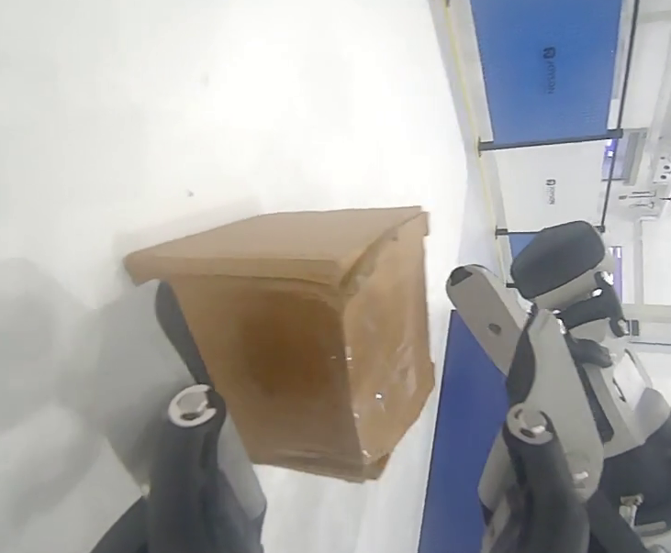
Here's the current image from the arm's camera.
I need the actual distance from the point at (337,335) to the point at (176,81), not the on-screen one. 12.4 centimeters
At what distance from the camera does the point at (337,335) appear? 11.3 centimeters
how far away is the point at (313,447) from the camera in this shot 12.0 centimeters
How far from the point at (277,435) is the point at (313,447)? 1.1 centimeters
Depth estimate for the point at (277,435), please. 12.4 centimeters
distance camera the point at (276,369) 11.7 centimeters
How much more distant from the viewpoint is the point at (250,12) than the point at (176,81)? 3.9 centimeters
